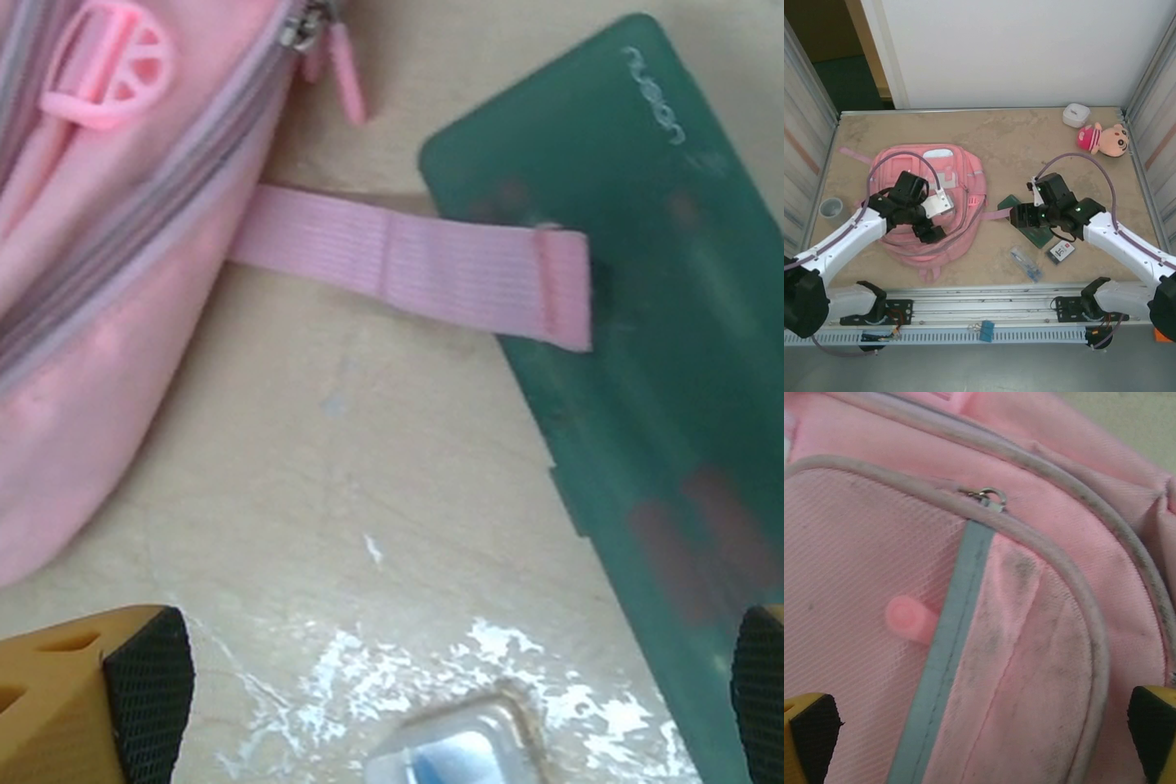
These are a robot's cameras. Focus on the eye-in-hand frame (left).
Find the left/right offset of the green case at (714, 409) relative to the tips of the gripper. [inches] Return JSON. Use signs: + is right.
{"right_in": 2.2}

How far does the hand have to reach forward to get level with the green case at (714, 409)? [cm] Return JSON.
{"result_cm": 8.0}

